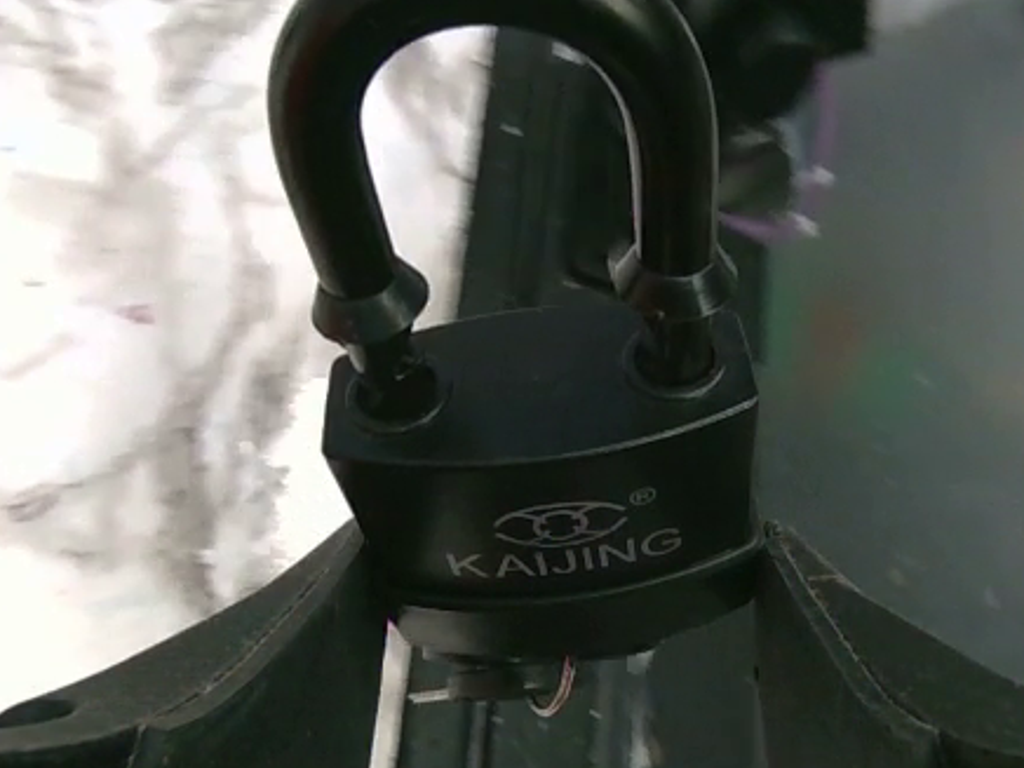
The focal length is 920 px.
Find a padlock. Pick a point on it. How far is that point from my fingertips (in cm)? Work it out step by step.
Where the fingertips would meet: at (575, 545), depth ≈ 14.9 cm
Padlock: at (543, 466), depth ≈ 11.0 cm
Ahead = object depth - fingertip depth = 11.0 - 14.9 = -3.9 cm
Right of the fingertips ≈ -0.2 cm
Down from the fingertips ≈ -1.4 cm
Total distance = sqrt(ahead^2 + right^2 + down^2) = sqrt((-3.9)^2 + (-0.2)^2 + (-1.4)^2) = 4.1 cm
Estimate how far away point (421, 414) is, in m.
0.114
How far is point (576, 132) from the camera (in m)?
0.423
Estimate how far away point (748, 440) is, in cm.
11.8
